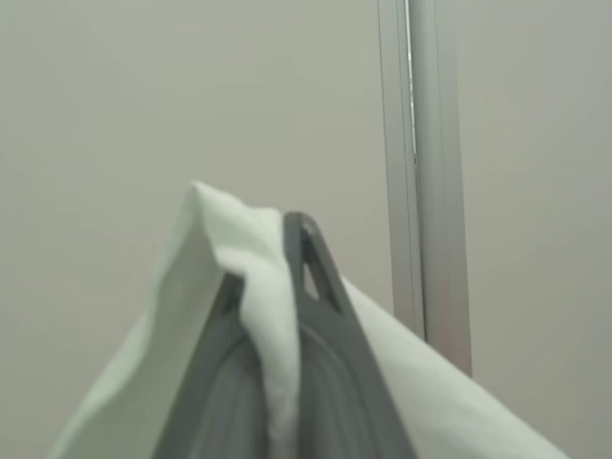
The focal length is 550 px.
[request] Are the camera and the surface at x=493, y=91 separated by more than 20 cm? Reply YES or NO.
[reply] YES.
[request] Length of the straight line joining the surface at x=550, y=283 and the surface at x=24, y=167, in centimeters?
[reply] About 45.9 cm, straight-line.
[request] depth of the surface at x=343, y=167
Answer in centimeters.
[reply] Maybe 46.5 cm.
